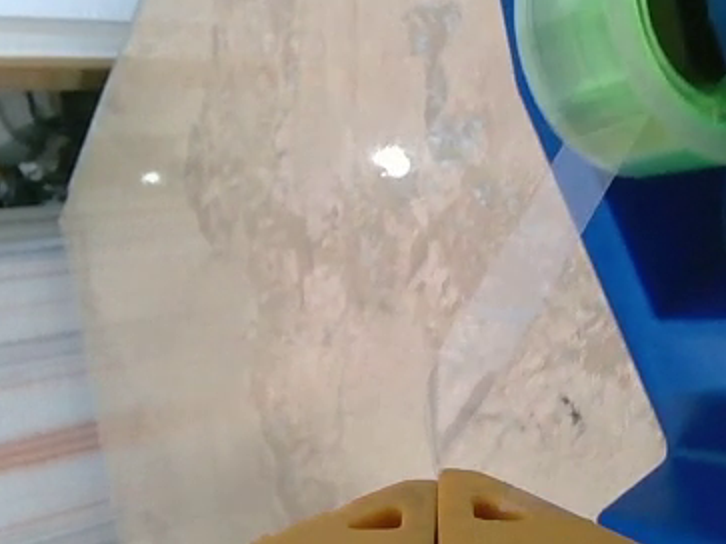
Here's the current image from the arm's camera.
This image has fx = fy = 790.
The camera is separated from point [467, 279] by 26.6 centimeters.
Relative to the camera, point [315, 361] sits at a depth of 37.9 centimeters.
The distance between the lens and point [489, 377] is 26.2 centimeters.
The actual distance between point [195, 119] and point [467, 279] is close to 27.4 centimeters.
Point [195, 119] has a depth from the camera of 48.4 centimeters.
